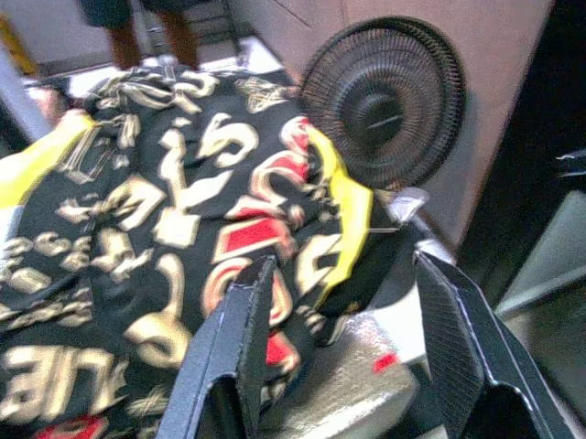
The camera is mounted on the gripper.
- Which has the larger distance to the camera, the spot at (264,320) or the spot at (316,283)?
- The spot at (316,283).
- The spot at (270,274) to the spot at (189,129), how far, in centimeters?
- 21.0 centimetres.
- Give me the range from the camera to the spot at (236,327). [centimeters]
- 7.8 centimetres.
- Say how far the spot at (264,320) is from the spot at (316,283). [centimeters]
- 19.2 centimetres.
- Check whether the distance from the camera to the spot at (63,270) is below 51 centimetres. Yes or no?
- Yes.
